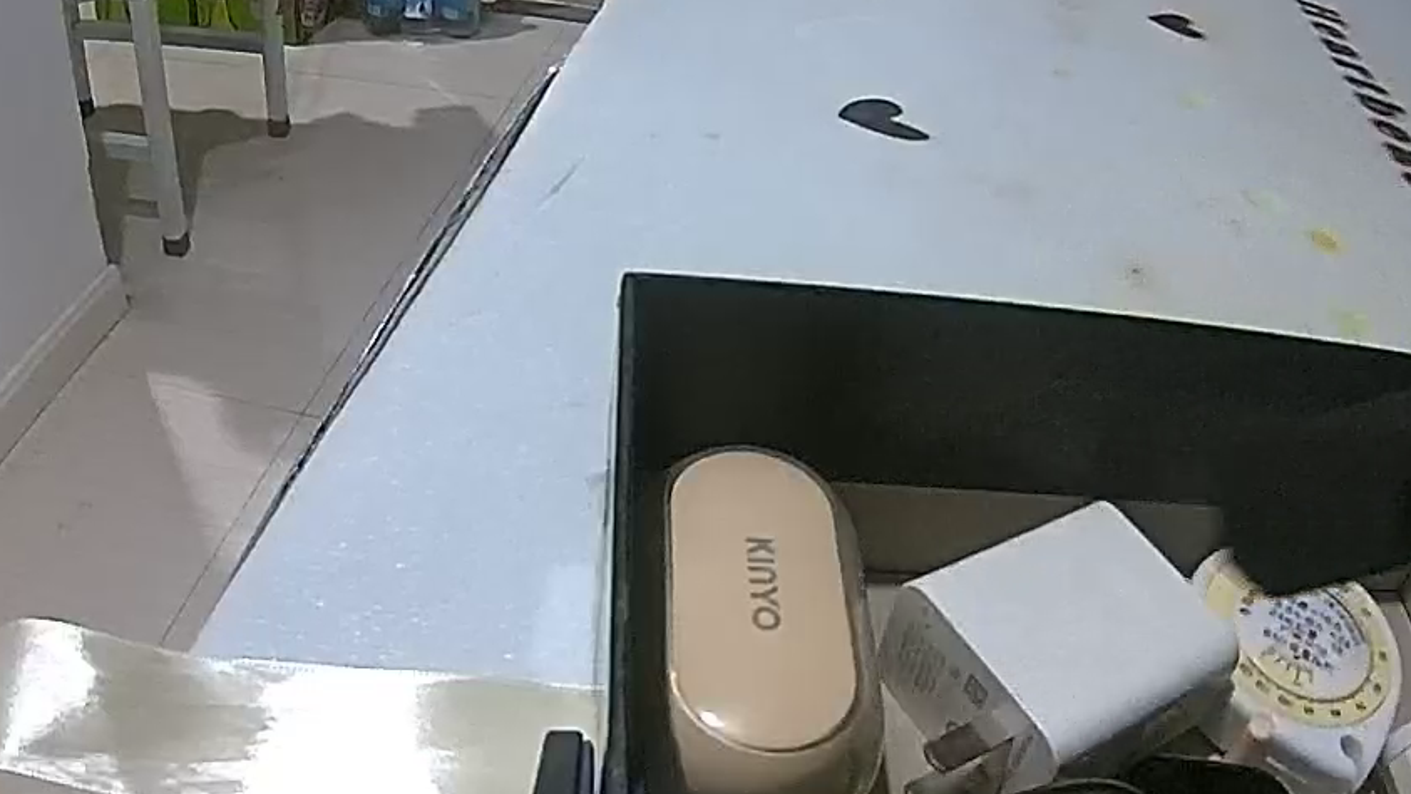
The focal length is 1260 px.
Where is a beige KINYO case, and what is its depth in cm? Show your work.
Location: (762, 630)
Edge pixels: (665, 636), (871, 636)
Apparent span = 871 - 665 = 206 px
Actual span ≈ 3.3 cm
Distance from the camera = focal length * actual span / apparent span = 1260 * 3.3 / 206 = 20.2 cm
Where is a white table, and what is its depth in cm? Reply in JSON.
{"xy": [1038, 54], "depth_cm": 46.1}
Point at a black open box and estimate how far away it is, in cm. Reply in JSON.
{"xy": [953, 354], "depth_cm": 21.3}
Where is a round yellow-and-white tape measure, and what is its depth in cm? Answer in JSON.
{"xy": [1311, 657], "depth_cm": 21.6}
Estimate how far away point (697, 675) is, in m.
0.181
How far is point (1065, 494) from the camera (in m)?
0.235
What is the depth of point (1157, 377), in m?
0.216
